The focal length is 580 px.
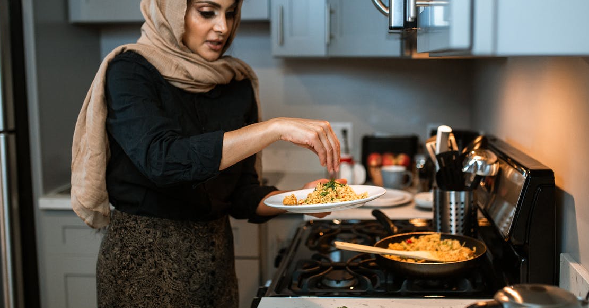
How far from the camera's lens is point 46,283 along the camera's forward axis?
2.46 m

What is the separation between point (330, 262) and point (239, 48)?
5.51 ft

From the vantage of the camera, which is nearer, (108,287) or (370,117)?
(108,287)

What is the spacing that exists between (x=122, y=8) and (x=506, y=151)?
1.81m

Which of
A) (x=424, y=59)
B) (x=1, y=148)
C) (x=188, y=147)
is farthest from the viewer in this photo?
(x=424, y=59)

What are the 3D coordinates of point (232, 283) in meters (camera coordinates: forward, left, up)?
(1.68, 0.18, -0.37)

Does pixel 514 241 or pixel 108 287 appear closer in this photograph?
pixel 514 241

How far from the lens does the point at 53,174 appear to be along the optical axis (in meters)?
2.53

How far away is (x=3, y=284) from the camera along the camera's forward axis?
2362 mm

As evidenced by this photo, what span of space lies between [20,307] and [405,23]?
2159 mm

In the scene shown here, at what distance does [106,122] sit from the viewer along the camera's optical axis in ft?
4.83

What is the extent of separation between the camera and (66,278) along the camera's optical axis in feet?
8.04

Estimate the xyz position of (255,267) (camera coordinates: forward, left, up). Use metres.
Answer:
(2.35, 0.16, -0.46)

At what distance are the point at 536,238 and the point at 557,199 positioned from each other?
14 centimetres

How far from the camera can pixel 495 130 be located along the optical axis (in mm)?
2090

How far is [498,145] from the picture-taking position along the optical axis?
5.35 ft

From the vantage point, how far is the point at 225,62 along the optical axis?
5.34 ft

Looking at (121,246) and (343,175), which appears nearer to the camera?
(121,246)

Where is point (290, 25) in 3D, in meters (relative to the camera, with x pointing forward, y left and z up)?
(2.47, 0.02, 0.54)

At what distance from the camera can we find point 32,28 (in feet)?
7.78

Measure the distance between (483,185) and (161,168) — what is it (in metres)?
0.86

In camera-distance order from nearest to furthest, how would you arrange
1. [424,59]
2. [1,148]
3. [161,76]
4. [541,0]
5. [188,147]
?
[541,0], [188,147], [161,76], [1,148], [424,59]

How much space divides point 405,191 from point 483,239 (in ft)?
2.84
